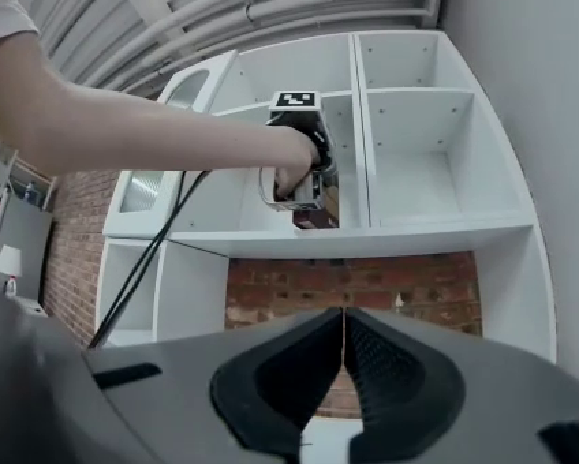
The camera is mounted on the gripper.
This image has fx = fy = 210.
The distance between the lens and point <347, 134> is 50.0 cm.
The distance between the lens and the shelf at <447, 232> is 25.0 cm.
The distance between the lens and point <456, 127> is 38.0 cm.
The distance between the lens and point <348, 305> is 55.0 cm.
The distance between the lens and point <317, 157> is 27.7 cm.
The distance between the lens and point <495, 320> is 30.5 cm.
The depth at point <520, 116> is 36.9 cm.
Point <324, 235> sits 31.4 cm from the camera.
